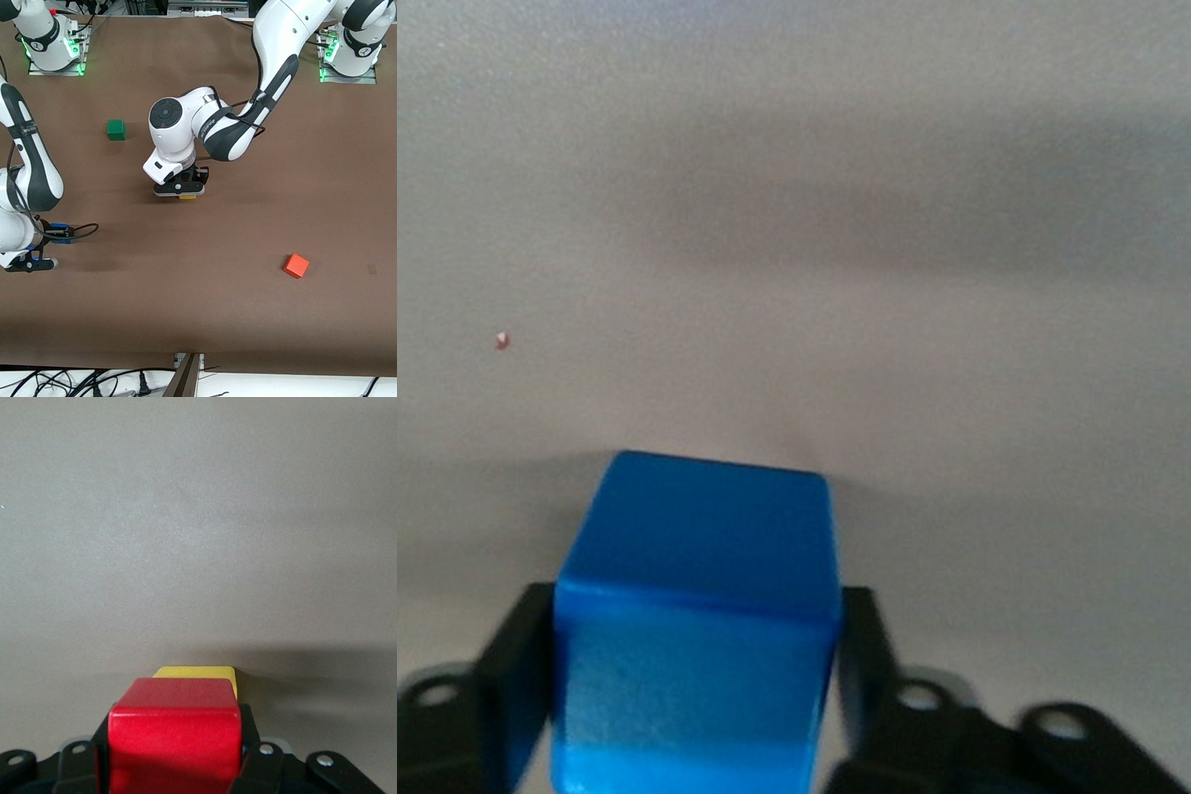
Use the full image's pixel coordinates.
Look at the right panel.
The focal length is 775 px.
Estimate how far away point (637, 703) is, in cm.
13.6
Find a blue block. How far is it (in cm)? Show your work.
Position in the image: (695, 661)
Endpoints: (552, 620), (831, 652)
Size in the image = sqrt((831 - 552)^2 + (652 - 620)^2) = 281 px
Physical size: about 4.8 cm
Distance from the camera = focal length * physical size / size in the image = 775 * 4.8 / 281 = 13.2 cm
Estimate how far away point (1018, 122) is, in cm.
15.1
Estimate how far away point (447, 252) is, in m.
0.16
